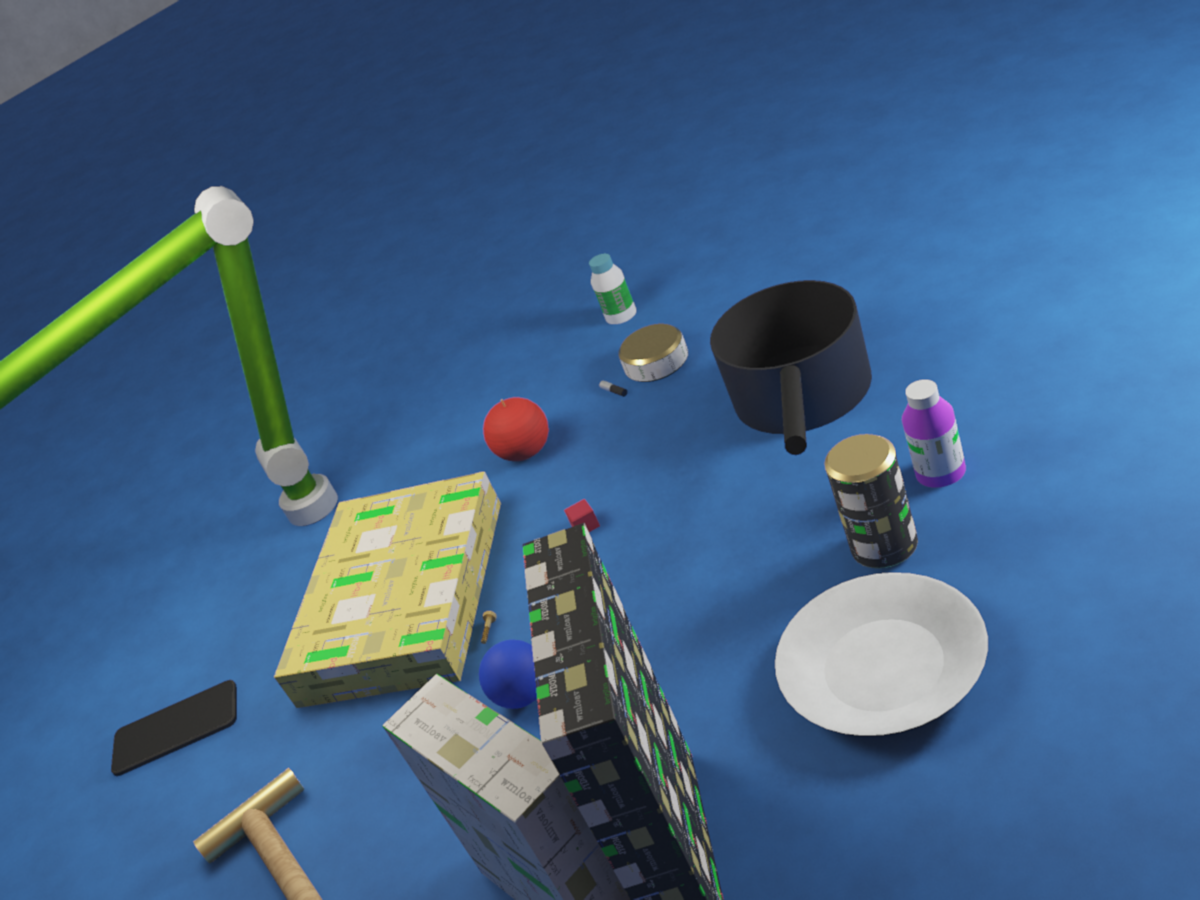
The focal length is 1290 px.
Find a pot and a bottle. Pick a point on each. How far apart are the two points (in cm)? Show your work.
Pot: pixel (786, 338), depth ~ 156.9 cm
Bottle: pixel (932, 436), depth ~ 127.1 cm
Gap across the image ~ 15.8 cm
Depth gap = 156.9 - 127.1 = 29.8 cm
Total distance = sqrt(gap across the image**2 + depth gap**2) = sqrt(15.8**2 + 29.8**2) = 33.7 cm
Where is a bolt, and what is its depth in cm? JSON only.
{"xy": [488, 619], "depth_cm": 137.2}
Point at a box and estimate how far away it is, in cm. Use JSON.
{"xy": [392, 593], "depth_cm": 139.2}
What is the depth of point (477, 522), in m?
1.459
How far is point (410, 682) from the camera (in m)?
1.336
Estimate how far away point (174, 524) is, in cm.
175.6
